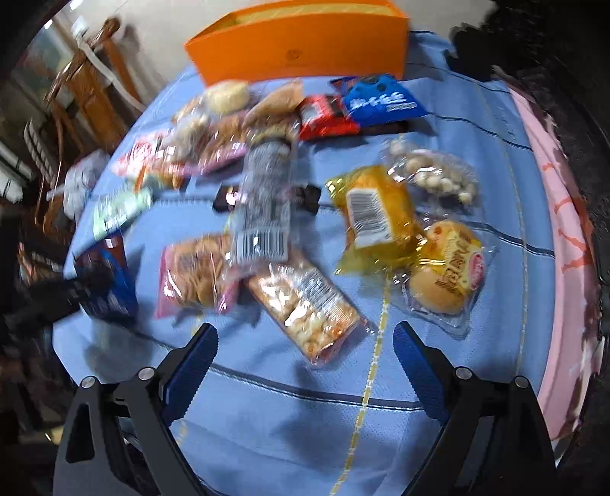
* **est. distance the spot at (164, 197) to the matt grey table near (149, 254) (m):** not in the image
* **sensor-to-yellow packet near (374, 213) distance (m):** 0.154
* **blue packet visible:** yes
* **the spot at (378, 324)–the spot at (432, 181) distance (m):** 0.126
